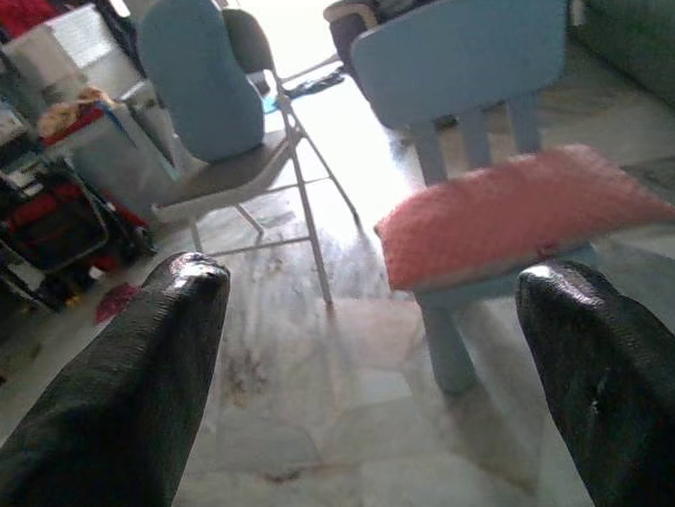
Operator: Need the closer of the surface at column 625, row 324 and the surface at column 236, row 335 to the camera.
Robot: The surface at column 625, row 324.
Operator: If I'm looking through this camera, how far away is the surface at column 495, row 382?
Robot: 89.1 cm.
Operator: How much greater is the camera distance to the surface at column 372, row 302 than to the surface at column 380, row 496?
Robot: 37.0 cm.
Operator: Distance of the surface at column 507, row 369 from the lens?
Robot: 90.2 cm.
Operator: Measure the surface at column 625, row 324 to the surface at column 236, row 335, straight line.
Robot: 131.5 cm.
